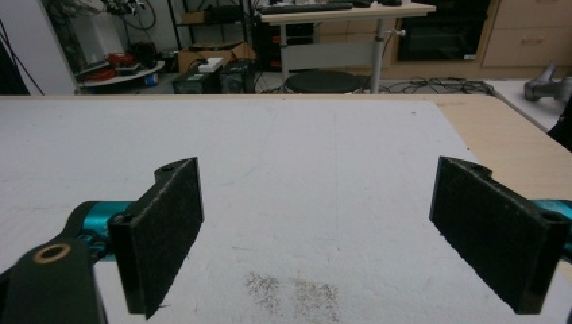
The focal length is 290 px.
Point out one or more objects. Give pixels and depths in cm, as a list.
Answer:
- mat (304, 203): 24.2 cm

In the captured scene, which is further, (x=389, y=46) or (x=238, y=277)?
(x=389, y=46)

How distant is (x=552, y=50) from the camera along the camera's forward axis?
2221mm

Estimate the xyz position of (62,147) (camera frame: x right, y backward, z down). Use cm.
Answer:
(-27.1, -35.3, -1.7)

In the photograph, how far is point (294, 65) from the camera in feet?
5.750

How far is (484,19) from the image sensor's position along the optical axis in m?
2.243

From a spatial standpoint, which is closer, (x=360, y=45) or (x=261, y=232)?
(x=261, y=232)

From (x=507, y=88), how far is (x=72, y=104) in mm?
2546

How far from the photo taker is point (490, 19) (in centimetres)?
221.8

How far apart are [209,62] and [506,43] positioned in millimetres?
2258

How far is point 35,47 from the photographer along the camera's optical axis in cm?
202.2

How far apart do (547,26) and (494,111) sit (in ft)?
8.336

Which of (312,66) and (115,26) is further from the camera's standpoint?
(115,26)

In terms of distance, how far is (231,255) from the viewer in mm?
200

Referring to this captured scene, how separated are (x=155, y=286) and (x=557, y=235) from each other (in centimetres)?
9.2

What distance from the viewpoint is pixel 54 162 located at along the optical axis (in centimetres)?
32.2

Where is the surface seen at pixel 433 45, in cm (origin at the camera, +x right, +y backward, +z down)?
(122.7, -241.6, -96.5)

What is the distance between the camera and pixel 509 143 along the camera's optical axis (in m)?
0.348
